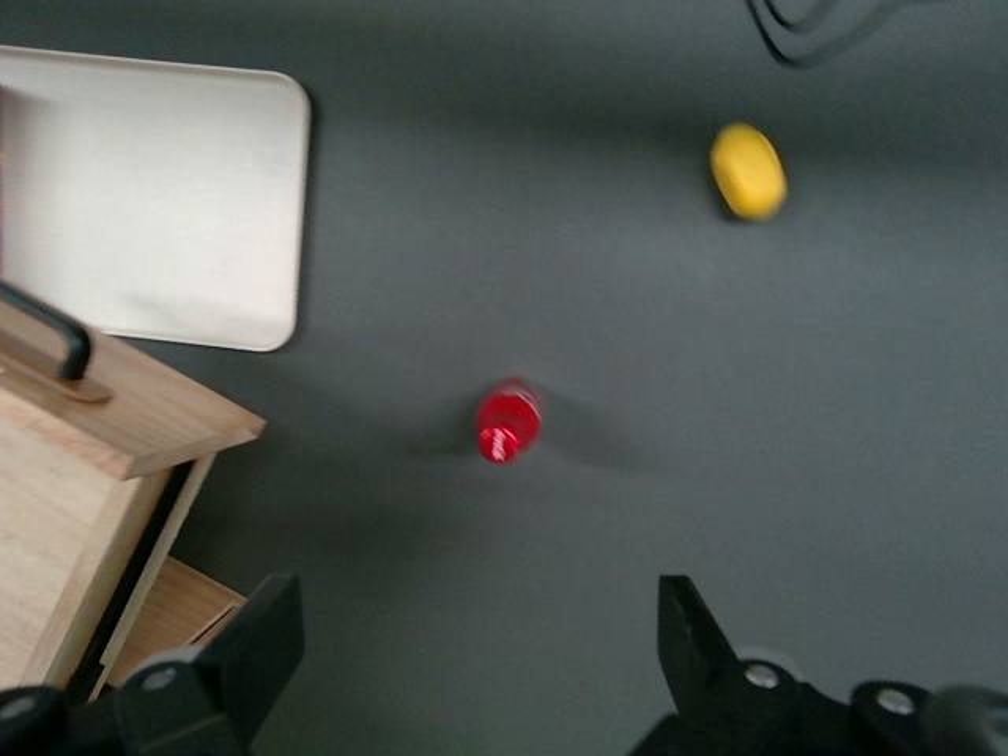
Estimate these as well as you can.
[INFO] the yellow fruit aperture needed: 54 millimetres
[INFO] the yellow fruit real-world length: 87 millimetres
